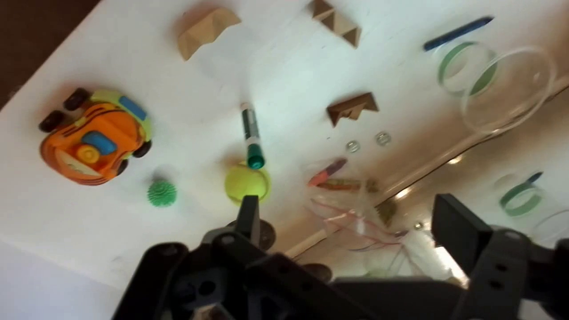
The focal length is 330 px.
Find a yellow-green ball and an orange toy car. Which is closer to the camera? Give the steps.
Yellow-green ball: pixel (247, 181), depth ≈ 41.1 cm
Orange toy car: pixel (87, 148), depth ≈ 34.9 cm
Comparison: 34.9 < 41.1
Closer: orange toy car
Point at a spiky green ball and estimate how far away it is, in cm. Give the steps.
Position in the image: (162, 192)
Opposite edges: (147, 194), (176, 194)
Apparent span = 176 - 147 = 29 px
True span ≈ 3.7 cm
Depth = focal length × true span / apparent span = 330 × 3.7 / 29 = 42.1 cm
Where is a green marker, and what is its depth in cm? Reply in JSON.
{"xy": [255, 160], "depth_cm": 31.5}
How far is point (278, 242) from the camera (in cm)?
57.7
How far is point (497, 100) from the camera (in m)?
0.447
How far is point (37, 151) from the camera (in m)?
0.398
